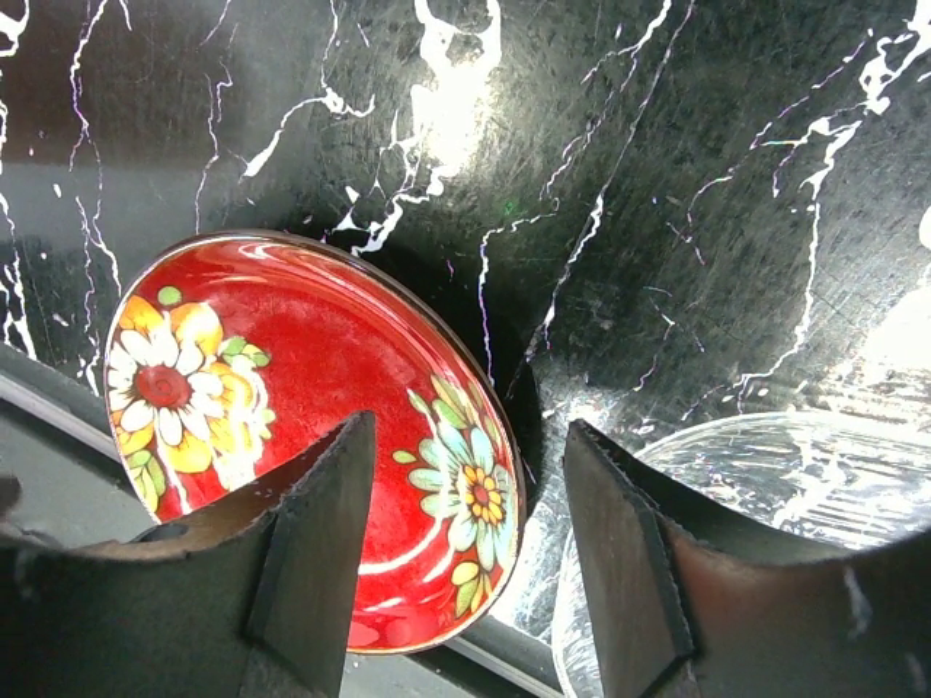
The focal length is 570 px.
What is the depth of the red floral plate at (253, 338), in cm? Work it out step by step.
Real size ~ 15.2 cm
Edge pixels: (123, 297), (514, 561)
Apparent size = sqrt((514 - 123)**2 + (561 - 297)**2) = 472 px
Distance from the camera = focal length * real size / apparent size = 570 * 15.2 / 472 = 18.4 cm
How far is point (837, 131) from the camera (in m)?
0.126
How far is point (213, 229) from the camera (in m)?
0.188
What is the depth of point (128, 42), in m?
0.173
